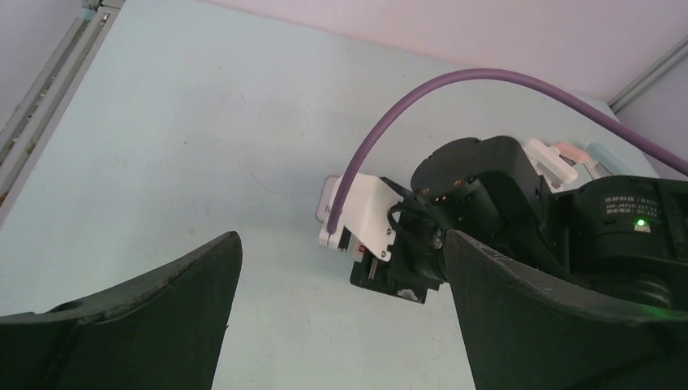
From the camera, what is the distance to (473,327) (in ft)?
0.378

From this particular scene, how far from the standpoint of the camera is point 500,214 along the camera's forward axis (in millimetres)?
214

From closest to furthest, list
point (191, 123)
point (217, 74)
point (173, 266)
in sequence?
point (173, 266)
point (191, 123)
point (217, 74)

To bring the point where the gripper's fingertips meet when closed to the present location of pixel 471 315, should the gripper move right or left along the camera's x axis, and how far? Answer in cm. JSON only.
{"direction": "right", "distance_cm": 4.4}

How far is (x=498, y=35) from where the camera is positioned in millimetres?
729

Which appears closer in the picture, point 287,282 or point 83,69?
point 287,282

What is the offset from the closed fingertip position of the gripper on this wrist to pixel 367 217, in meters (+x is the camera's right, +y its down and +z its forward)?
(0.019, -0.001, 0.125)

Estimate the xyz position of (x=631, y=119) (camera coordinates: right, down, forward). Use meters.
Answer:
(0.731, -0.197, 0.882)

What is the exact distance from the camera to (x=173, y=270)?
9.9cm

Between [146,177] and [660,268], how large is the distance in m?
0.465

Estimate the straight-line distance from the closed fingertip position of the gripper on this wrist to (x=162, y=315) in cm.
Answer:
7.9

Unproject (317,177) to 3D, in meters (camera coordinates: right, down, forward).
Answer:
(-0.039, -0.026, 0.484)

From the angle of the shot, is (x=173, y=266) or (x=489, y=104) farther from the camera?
(x=489, y=104)

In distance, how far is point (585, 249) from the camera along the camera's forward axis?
20.8 centimetres

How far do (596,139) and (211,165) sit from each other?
811 millimetres

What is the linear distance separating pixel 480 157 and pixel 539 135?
1.985 feet

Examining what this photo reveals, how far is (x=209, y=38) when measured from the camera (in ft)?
1.892

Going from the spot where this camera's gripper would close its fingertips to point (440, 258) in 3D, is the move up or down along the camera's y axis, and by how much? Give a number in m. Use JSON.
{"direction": "down", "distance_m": 0.033}

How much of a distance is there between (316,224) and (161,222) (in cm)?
17.7

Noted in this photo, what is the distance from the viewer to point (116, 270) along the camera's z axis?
345 millimetres

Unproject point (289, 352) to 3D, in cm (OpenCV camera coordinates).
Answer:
(-5.7, 15.8, 35.3)

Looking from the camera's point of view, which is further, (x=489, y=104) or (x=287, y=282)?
(x=489, y=104)

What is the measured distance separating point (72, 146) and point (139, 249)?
0.519 ft

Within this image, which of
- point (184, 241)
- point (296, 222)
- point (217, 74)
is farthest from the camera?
point (217, 74)

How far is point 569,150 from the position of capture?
25.49 inches

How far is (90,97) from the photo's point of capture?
1.463ft

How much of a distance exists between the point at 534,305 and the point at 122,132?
1.610ft
